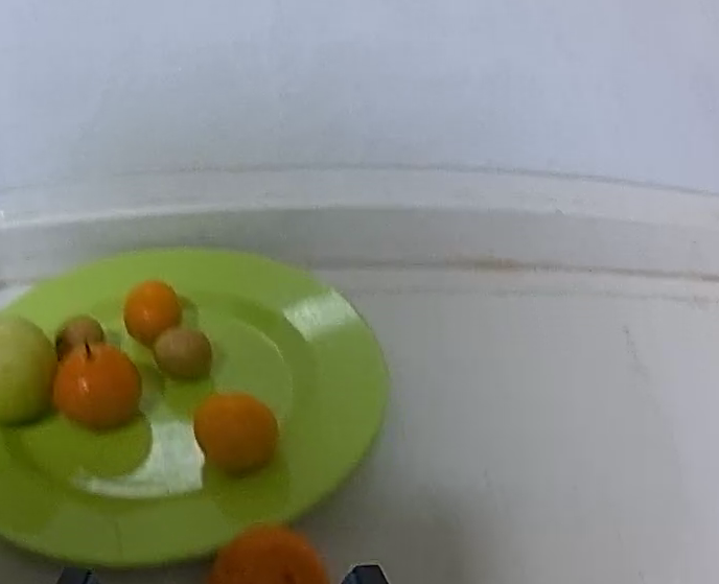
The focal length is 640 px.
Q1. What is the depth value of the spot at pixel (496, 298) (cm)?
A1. It's roughly 39.8 cm from the lens.

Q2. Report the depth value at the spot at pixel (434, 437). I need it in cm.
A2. It's 29.5 cm away.

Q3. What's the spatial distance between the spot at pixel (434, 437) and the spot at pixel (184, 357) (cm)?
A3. Approximately 12.3 cm.

